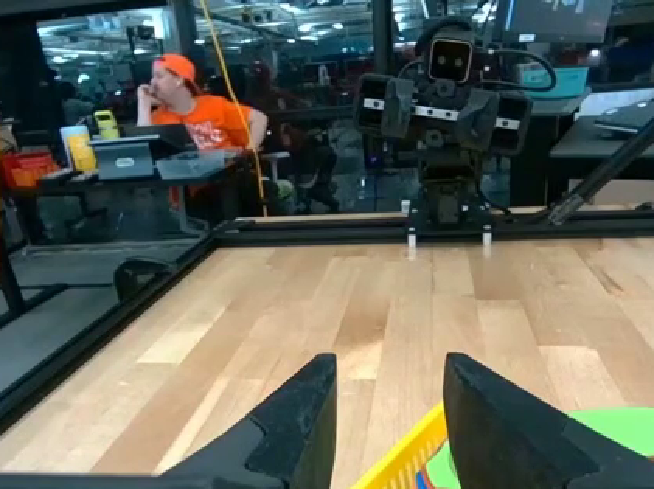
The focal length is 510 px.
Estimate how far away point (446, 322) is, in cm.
51.4
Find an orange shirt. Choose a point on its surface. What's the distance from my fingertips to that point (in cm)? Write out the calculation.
Where the fingertips would meet: pixel (387, 373), depth: about 11.0 cm
Orange shirt: pixel (215, 123), depth: about 272.4 cm
Ahead = object depth - fingertip depth = 272.4 - 11.0 = 261.4 cm
Right of the fingertips: about -69.4 cm
Down from the fingertips: about -89.9 cm
Distance = sqrt(ahead^2 + right^2 + down^2) = sqrt(261.4^2 + (-69.4)^2 + (-89.9)^2) = 285.0 cm
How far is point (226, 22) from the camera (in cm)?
343.9
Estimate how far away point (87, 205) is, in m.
3.864
